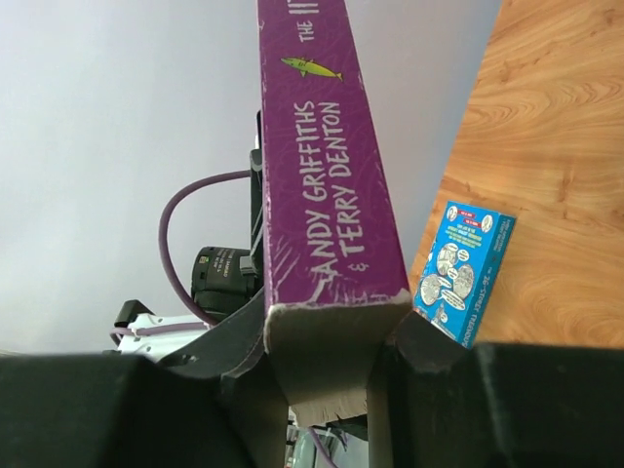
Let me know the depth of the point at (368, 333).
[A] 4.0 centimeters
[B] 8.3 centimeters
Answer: B
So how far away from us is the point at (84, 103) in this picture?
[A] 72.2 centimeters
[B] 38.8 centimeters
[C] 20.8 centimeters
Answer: A
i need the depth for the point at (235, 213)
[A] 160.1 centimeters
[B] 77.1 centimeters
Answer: B
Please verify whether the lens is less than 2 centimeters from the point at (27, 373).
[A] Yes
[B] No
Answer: B
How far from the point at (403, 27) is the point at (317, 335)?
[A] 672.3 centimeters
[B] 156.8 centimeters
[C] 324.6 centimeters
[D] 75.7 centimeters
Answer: D
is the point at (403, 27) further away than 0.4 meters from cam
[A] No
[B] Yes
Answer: B
